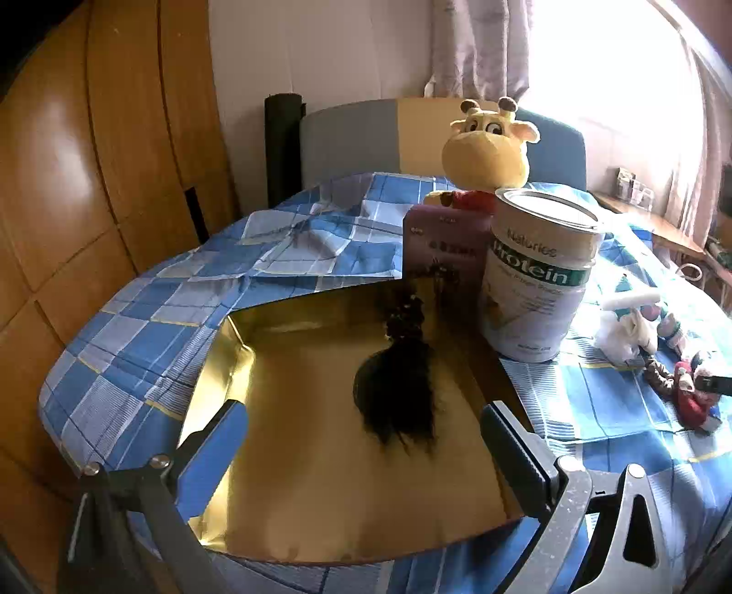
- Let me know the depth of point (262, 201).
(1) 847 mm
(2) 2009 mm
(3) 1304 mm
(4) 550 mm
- (3)
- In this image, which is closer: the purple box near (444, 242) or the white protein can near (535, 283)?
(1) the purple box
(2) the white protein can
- (2)
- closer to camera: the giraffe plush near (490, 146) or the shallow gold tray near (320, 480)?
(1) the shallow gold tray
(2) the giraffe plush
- (1)
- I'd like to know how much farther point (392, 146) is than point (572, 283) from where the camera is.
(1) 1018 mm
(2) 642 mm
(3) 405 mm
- (2)
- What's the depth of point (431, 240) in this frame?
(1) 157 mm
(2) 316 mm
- (2)
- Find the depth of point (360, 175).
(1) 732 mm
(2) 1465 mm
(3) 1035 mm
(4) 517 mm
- (1)
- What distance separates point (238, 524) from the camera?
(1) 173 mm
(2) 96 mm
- (1)
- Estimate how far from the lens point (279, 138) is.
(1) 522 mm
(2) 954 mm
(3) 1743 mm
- (2)
